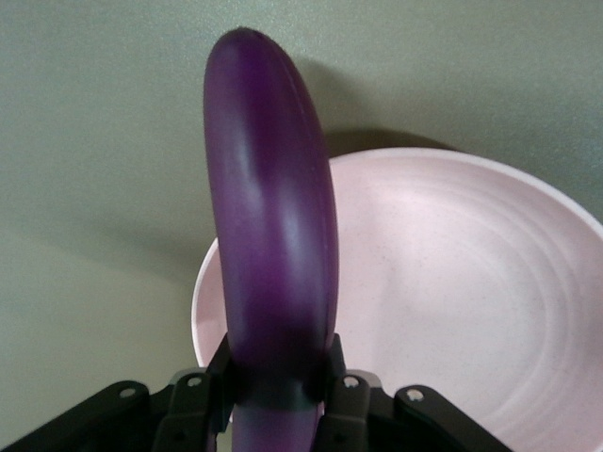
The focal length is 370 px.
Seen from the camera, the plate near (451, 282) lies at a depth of 168 mm.
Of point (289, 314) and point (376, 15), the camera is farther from point (376, 15).
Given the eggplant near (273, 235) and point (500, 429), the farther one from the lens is point (500, 429).
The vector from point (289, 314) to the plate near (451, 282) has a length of 95 mm.
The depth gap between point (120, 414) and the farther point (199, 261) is 98 mm.
